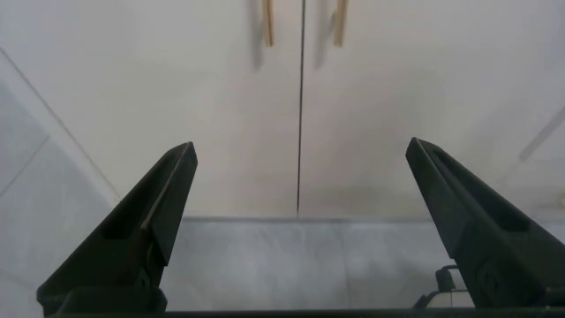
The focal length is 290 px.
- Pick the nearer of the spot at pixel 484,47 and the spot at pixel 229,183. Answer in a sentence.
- I'd say the spot at pixel 484,47.
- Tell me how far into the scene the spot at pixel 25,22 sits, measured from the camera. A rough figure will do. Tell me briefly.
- 14in, roughly.
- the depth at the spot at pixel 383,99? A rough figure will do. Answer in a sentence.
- The spot at pixel 383,99 sits about 17in away.
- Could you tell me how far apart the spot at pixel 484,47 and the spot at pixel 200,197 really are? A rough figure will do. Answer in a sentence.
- The distance is about 23in.
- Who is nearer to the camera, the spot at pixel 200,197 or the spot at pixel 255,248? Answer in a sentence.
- The spot at pixel 200,197 is closest.
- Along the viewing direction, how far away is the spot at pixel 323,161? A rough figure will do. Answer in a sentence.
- The camera is 22in from the spot at pixel 323,161.
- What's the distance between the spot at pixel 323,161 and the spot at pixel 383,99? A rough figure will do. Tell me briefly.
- Just about 7in.
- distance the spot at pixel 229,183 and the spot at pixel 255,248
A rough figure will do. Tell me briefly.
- ~12in
